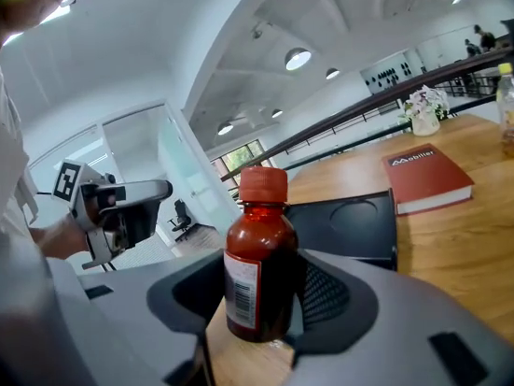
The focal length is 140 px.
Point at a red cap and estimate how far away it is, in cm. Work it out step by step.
Location: (264, 183)
Edge pixels: (240, 184), (287, 186)
Apparent size = sqrt((287 - 240)^2 + (186 - 184)^2) = 47 px
Actual size ≈ 3.0 cm
Depth = focal length * actual size / apparent size = 140 * 3.0 / 47 = 8.9 cm
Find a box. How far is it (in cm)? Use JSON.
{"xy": [347, 225], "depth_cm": 20.7}
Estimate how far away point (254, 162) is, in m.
1.54
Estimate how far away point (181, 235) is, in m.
3.94
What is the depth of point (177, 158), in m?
2.21
